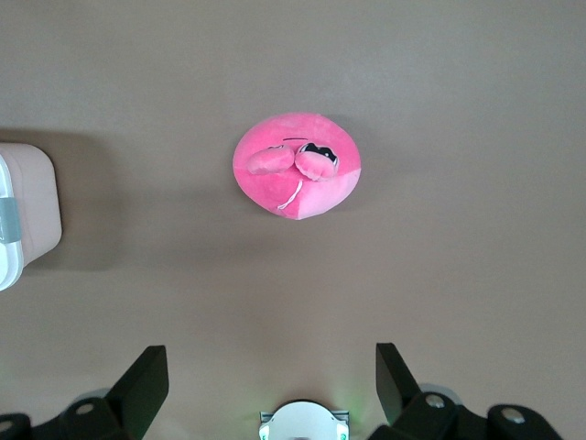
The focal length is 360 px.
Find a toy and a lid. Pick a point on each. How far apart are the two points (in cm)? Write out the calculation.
Toy: at (296, 164), depth ≈ 44.6 cm
Lid: at (11, 247), depth ≈ 50.9 cm
Offset in the image plane ≈ 42.7 cm
Depth offset = 50.9 - 44.6 = 6.3 cm
Straight-line distance = √(offset in the image plane² + depth offset²) = √(42.7² + 6.3²) = 43.2 cm
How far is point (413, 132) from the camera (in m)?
0.591
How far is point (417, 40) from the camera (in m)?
0.553
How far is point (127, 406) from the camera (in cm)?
11.5
